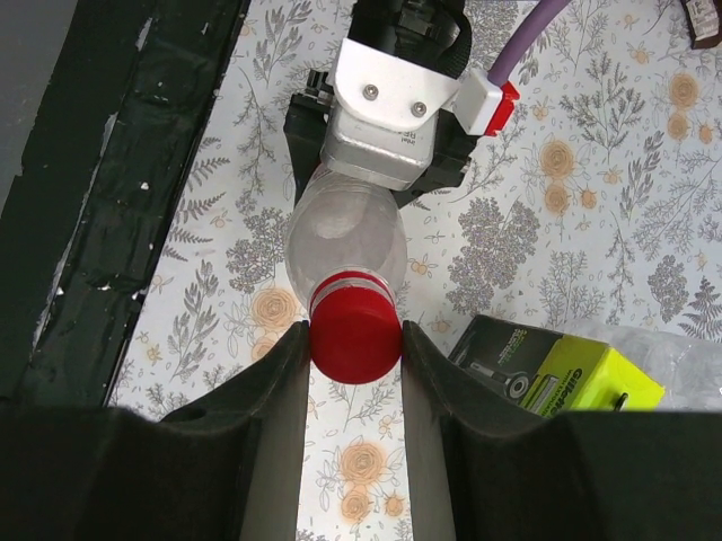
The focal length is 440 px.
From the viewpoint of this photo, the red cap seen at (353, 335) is 5.4 inches away.
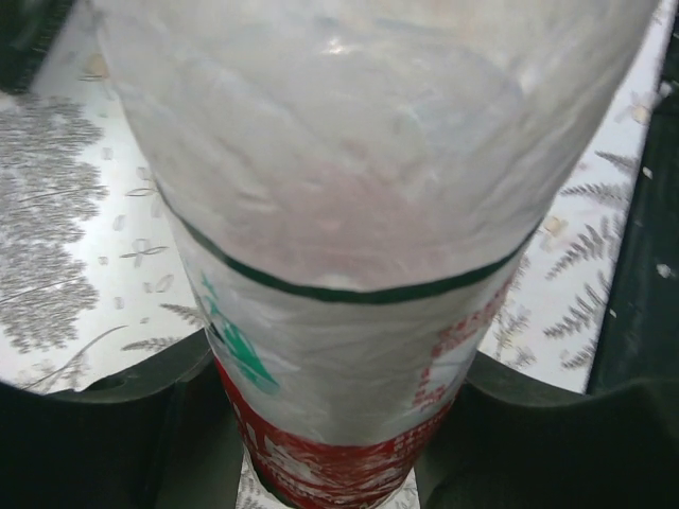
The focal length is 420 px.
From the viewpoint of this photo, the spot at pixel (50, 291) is 7.7 inches away.
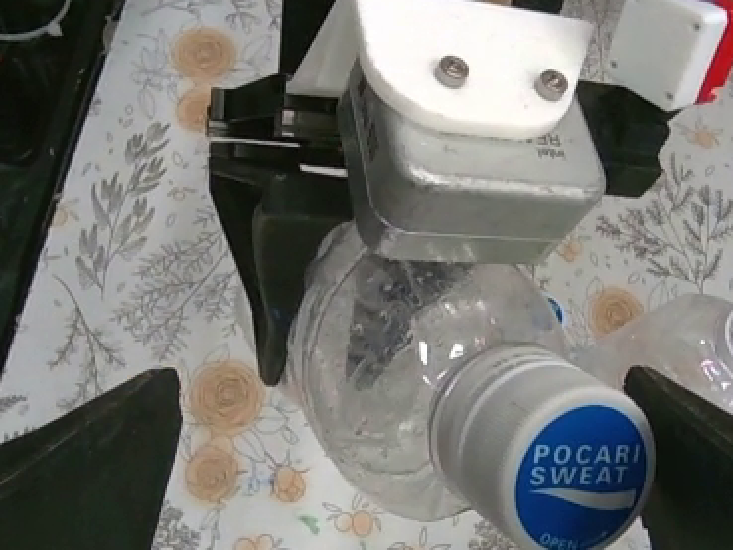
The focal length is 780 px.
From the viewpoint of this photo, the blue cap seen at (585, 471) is 4.7 inches away.
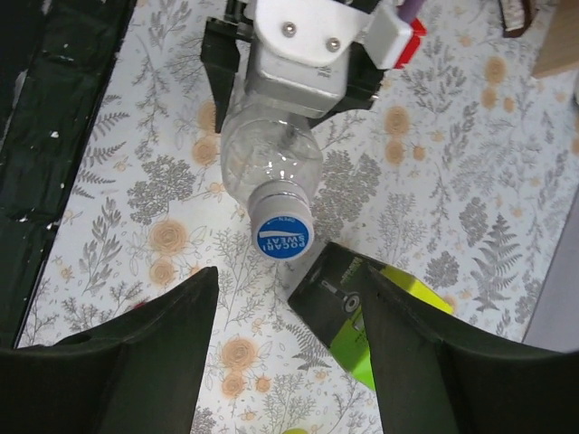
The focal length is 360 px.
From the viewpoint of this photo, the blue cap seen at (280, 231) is 6.5 inches away.
